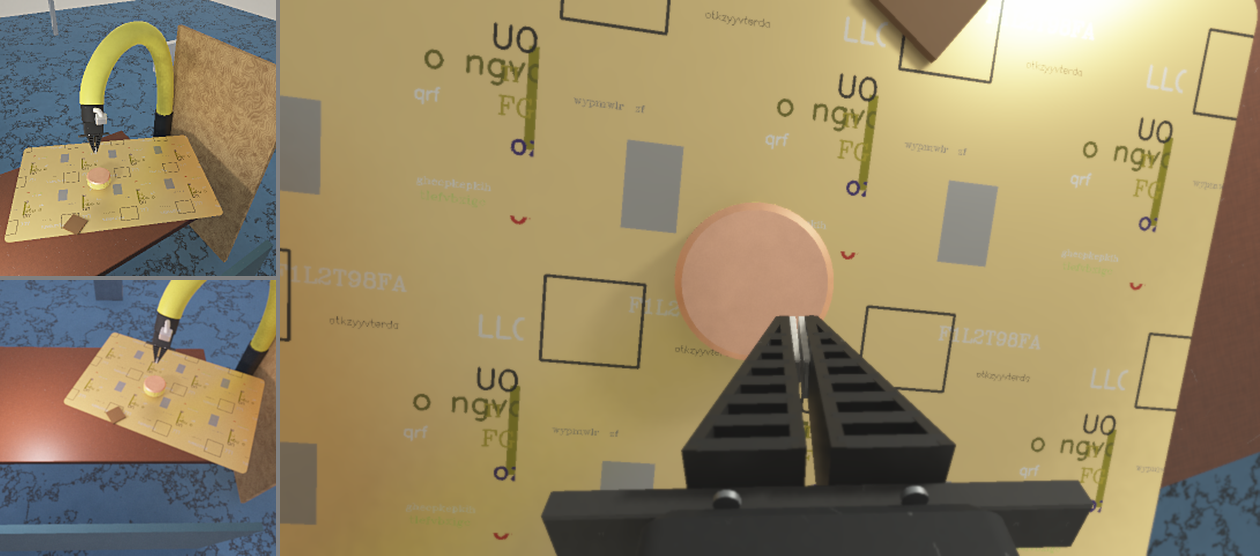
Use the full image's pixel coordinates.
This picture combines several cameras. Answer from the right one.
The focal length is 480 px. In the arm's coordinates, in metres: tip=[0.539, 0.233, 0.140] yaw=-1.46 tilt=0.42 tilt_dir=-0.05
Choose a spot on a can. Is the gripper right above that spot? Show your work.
Can: at (751, 274)
Spot straight below the gripper: (765, 285)
Offset right in the picture ≈ -0.009 m
Offset up in the picture ≈ 0.005 m
Picture right, in the arm's axes = (cos(yaw), sin(yaw)) = (cos(-1.46), sin(-1.46)) = (0.111, -0.994)
Picture up, in the arm's axes = (-sin(yaw), cos(yaw)) = (0.994, 0.111)
Move = offset right × picture right + offset up × picture up = -0.009 × (0.111, -0.994) + 0.005 × (0.994, 0.111) = (0.004, 0.010) m
Target = tip + move = (0.539, 0.233) + (0.004, 0.010) = (0.543, 0.243) m
Distance to move = √(0.004² + 0.010²) = 0.011 m
Lined up (within 0.02 m)? 0.011 < 0.02, so yes
